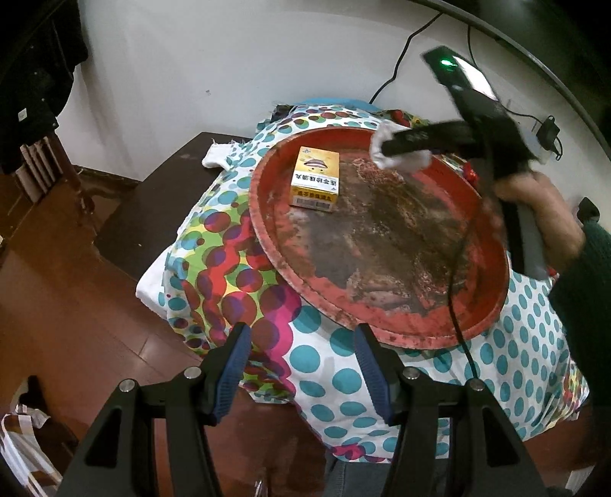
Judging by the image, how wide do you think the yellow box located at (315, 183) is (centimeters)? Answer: 5.1 centimeters.
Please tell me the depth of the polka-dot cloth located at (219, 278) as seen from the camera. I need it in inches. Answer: 8.0 inches.
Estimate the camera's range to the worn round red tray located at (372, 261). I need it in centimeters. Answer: 23.0 centimeters.
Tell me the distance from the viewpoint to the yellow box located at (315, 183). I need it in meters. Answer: 0.238 meters.
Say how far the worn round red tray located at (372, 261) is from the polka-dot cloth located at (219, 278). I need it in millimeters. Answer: 149 millimeters.
